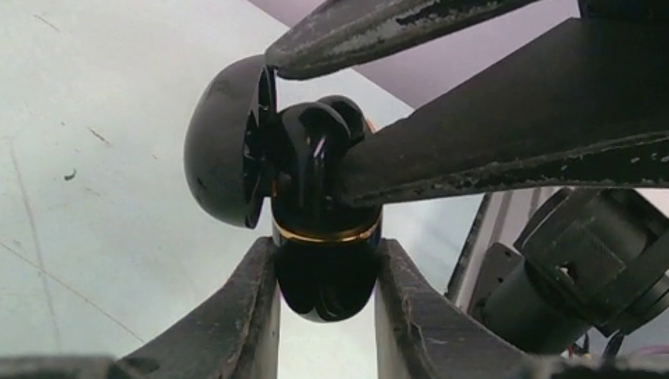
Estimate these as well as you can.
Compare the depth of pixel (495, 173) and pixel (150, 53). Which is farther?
pixel (150, 53)
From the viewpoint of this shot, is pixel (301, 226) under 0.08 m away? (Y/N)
N
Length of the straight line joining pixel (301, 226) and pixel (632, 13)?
0.076 m
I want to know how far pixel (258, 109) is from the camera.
0.113 m
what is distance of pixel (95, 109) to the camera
0.440 m
